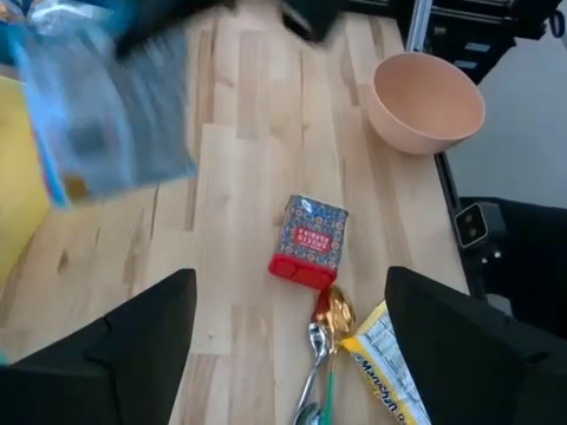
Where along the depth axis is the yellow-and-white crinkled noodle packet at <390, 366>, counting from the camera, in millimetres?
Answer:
356 mm
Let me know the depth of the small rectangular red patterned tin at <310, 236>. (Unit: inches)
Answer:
15.5 in
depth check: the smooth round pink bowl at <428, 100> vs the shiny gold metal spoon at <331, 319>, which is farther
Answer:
the smooth round pink bowl
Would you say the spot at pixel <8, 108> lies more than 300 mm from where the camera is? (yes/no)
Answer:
yes
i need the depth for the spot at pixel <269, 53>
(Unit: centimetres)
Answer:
58.0 cm
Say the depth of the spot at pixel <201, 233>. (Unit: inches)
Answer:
16.4 in
